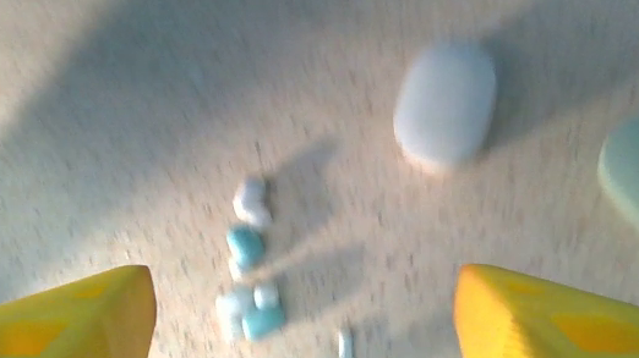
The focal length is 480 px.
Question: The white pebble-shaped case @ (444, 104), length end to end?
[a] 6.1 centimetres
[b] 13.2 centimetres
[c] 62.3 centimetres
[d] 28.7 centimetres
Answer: a

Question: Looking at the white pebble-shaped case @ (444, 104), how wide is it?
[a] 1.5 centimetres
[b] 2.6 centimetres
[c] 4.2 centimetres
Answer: c

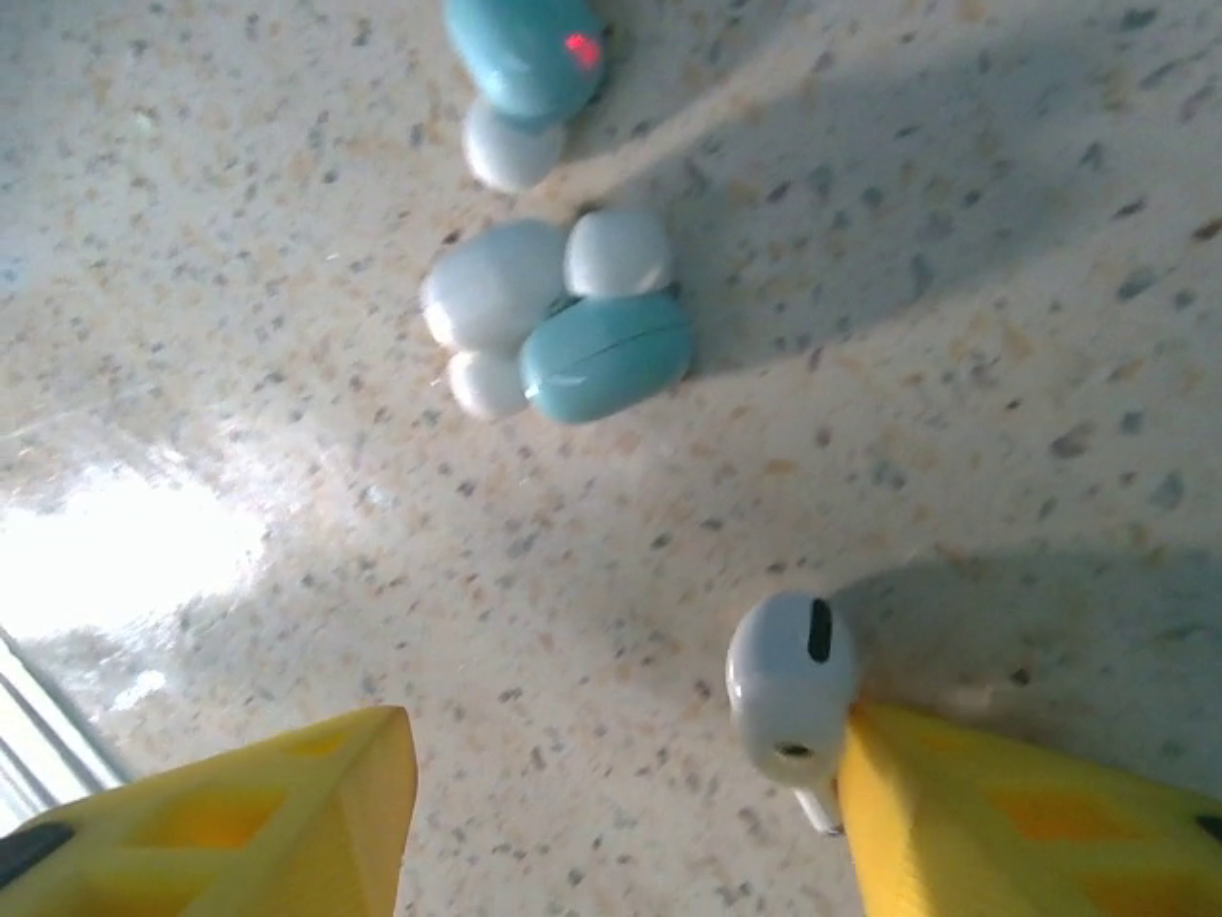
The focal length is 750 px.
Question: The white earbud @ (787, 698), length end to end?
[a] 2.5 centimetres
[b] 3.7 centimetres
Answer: a

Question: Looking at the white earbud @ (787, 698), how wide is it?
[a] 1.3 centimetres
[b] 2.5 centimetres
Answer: a

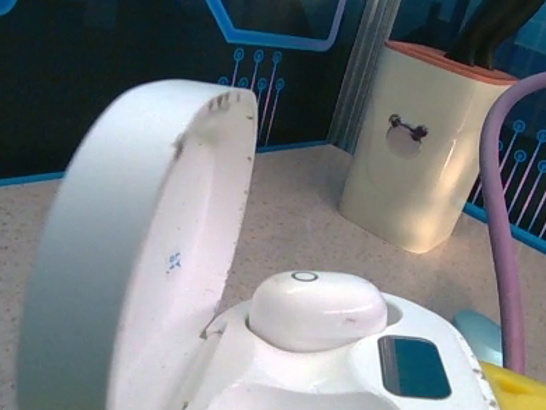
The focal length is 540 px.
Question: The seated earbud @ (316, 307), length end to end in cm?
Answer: 2.0 centimetres.

